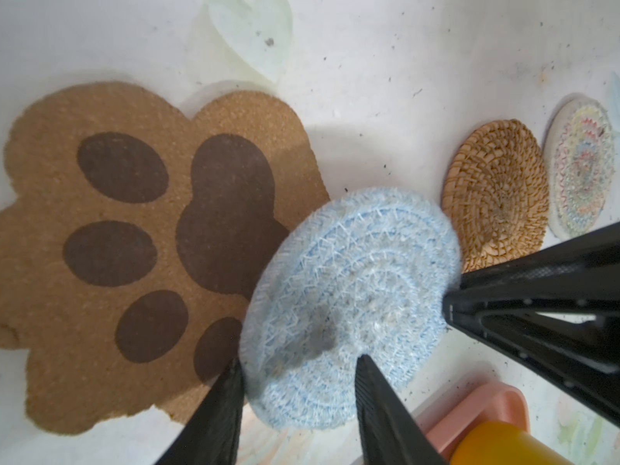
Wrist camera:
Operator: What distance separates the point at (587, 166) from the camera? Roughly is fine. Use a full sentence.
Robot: The point at (587, 166) is at a depth of 218 mm.
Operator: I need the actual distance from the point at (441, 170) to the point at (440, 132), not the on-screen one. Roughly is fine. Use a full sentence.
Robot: The actual distance between the point at (441, 170) and the point at (440, 132) is close to 20 mm.
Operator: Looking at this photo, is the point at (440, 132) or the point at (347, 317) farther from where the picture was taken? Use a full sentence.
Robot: Between the point at (347, 317) and the point at (440, 132), the one that lies farther from the camera is the point at (440, 132).
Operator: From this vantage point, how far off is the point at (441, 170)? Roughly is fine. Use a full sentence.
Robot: Seen from the camera, the point at (441, 170) lies at a depth of 153 mm.
